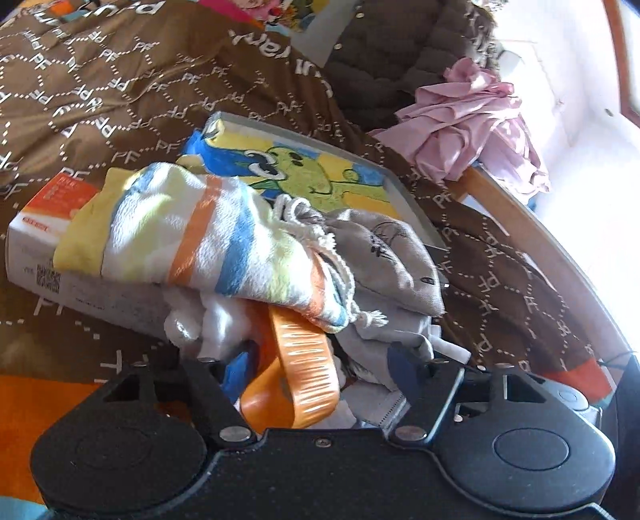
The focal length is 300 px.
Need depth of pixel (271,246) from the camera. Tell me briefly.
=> About 0.156 metres from the camera.
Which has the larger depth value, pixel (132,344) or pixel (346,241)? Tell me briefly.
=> Pixel (346,241) is the more distant one.
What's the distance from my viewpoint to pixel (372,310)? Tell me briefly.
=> 0.227 metres from the camera.
